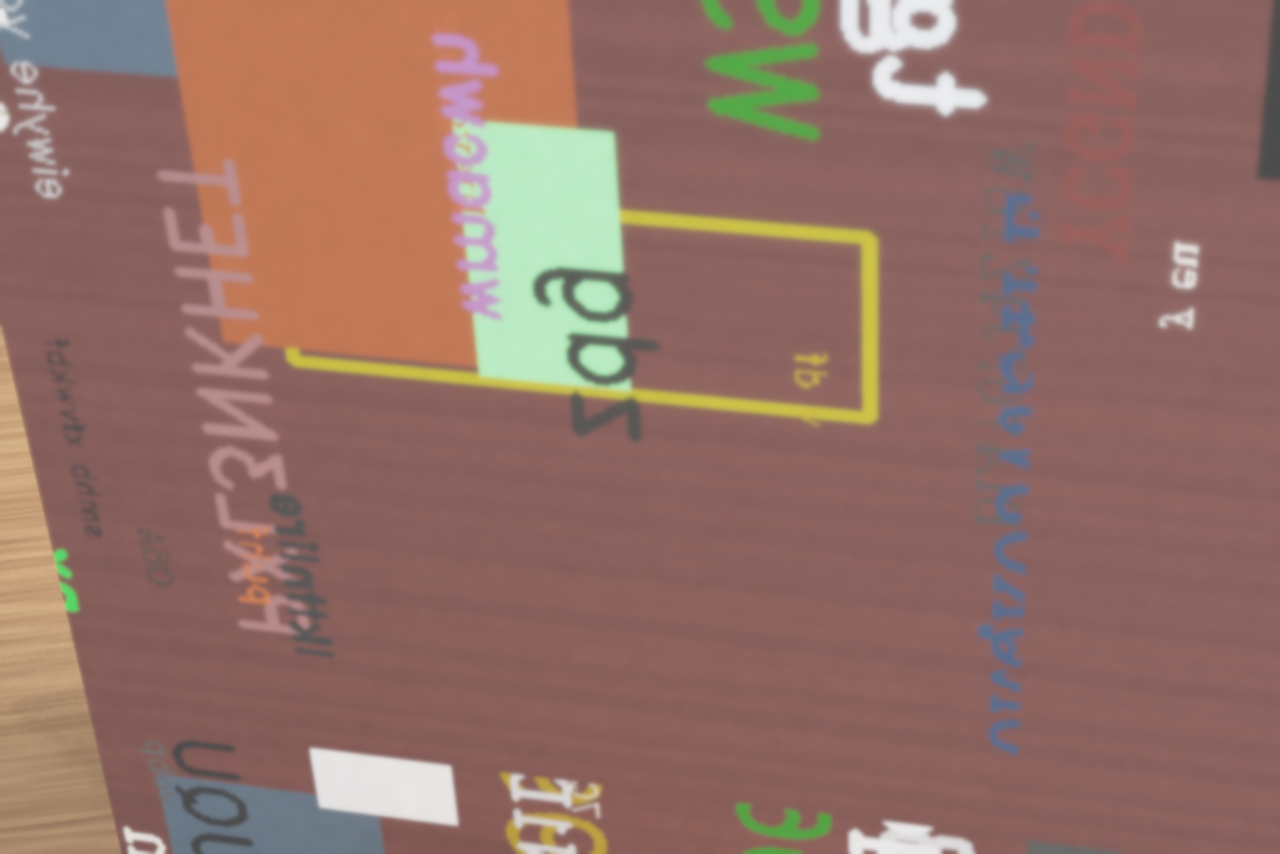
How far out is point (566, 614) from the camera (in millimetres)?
247

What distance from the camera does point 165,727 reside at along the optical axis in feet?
0.88

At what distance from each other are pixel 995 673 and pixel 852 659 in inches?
0.47

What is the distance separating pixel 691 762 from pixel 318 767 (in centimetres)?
3.5

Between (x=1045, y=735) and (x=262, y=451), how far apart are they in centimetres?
6.9

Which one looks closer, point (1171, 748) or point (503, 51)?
point (503, 51)

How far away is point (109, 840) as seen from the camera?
36.3cm

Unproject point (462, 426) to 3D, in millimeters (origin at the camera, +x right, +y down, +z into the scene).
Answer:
(-14, 0, 236)

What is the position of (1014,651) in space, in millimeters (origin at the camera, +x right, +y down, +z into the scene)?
(30, 18, 238)

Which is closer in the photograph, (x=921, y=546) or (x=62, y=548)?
(x=921, y=546)

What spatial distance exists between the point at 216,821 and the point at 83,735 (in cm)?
11.0

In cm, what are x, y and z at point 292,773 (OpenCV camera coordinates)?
(-3.2, 3.1, 26.7)

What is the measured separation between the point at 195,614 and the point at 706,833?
49 mm

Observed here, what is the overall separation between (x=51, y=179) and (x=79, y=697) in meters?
0.17

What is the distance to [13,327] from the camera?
24.1 cm

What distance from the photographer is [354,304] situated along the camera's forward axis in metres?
0.23

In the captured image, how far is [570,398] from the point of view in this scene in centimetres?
23.2

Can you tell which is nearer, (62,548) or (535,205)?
(535,205)

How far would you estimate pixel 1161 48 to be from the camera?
0.659 ft

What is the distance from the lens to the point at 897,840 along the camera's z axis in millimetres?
254

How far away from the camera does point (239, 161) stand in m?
0.23
